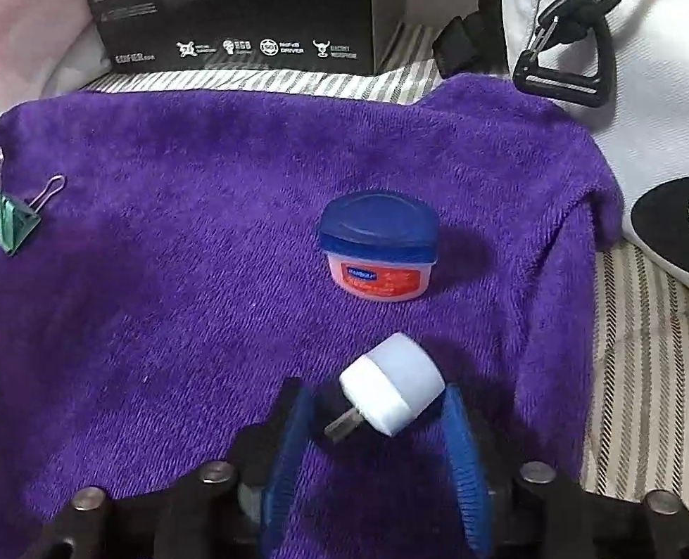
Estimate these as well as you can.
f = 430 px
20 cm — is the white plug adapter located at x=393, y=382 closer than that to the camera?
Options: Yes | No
Yes
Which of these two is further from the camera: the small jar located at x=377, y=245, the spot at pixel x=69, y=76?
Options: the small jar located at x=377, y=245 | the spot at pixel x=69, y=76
the spot at pixel x=69, y=76
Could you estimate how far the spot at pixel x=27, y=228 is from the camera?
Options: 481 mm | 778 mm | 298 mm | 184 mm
184 mm
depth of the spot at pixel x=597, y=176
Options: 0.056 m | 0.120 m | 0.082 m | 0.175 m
0.120 m
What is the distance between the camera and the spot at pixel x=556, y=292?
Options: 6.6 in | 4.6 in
4.6 in
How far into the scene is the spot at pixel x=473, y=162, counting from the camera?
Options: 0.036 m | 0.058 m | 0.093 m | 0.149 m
0.149 m
